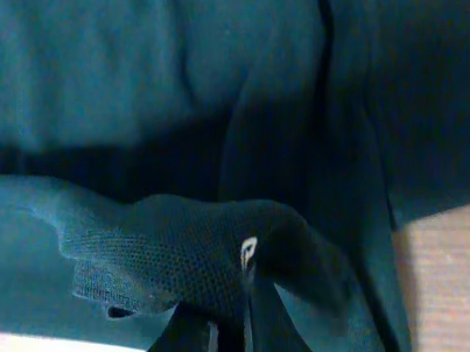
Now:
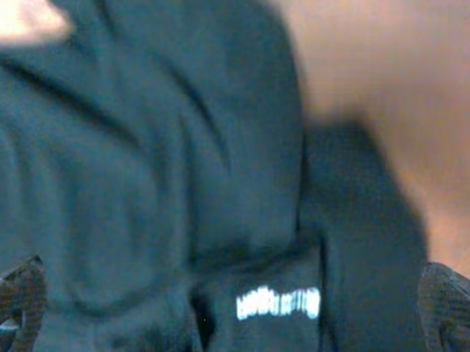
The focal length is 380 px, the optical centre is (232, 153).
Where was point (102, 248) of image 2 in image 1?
[79, 87]
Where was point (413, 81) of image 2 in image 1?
out of view
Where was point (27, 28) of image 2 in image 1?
out of view
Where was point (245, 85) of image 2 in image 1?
out of view
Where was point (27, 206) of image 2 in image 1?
out of view
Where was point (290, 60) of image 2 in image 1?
out of view
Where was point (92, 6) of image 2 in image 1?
out of view
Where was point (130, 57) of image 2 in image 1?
out of view
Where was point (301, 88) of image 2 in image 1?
out of view
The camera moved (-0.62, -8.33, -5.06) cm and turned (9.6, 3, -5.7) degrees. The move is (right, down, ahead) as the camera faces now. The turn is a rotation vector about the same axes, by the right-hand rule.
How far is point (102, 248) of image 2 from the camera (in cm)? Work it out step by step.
In image 1: (79, 87)
Lens distortion: small
With the camera's turn undone = (79, 87) rotated by (-9.6, -3, 5.7) degrees = (63, 135)
Parallax in y = 135 - 248 = -113 px
Pixels from centre = 135 - 153 = -18 px
Depth = (focal length · move down - pixels from centre · move ahead) / parallax = (380 · (-8.33) - (-18) · (-5.06)) / (-113) = (-3165.4 - 91.08) / (-113) = -3256.48 / (-113) = 28.8 cm
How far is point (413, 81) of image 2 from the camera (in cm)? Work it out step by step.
In image 1: out of view, so can't triangulate
Estimated depth ≈ 26.8 cm
